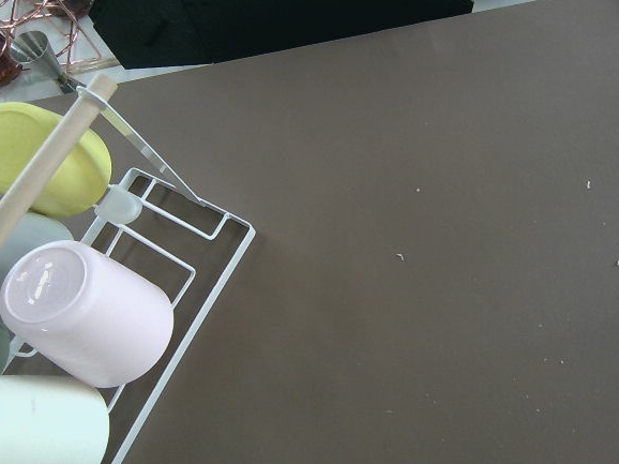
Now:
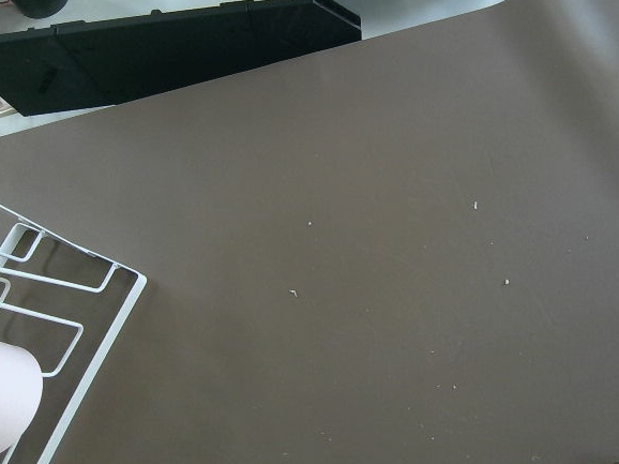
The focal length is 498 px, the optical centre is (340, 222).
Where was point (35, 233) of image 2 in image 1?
[148, 180]
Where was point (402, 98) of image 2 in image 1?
[515, 72]
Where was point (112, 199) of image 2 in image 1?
[223, 153]
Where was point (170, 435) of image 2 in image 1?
[276, 383]
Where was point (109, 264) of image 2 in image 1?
[221, 214]
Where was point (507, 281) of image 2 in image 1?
[618, 262]
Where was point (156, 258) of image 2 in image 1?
[265, 213]
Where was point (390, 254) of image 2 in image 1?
[499, 226]
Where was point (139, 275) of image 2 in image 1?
[250, 227]
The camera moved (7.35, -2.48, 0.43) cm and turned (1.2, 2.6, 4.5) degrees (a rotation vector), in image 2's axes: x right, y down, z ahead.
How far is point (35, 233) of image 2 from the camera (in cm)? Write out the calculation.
In image 1: (148, 180)
Lens distortion: small
Without the rotation = (148, 180) rotated by (-1.2, -2.6, -4.5) degrees = (119, 206)
Parallax in x = 119 - 35 = 84 px
Pixels from centre = 119 - 340 = -221 px
Depth = (focal length * move right - pixels from centre * move ahead) / parallax = (498 * 7.35 - (-221) * 0.43) / 84 = (3660.3 - (-95.03)) / 84 = 3755.33 / 84 = 44.7 cm
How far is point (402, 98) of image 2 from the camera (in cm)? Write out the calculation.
In image 1: (515, 72)
Lens distortion: small
Without the rotation = (515, 72) rotated by (-1.2, -2.6, -4.5) degrees = (477, 73)
Parallax in x = 477 - 402 = 75 px
Pixels from centre = 477 - 340 = 137 px
Depth = (focal length * move right - pixels from centre * move ahead) / parallax = (498 * 7.35 - 137 * 0.43) / 75 = (3660.3 - 58.91) / 75 = 3601.39 / 75 = 48.0 cm
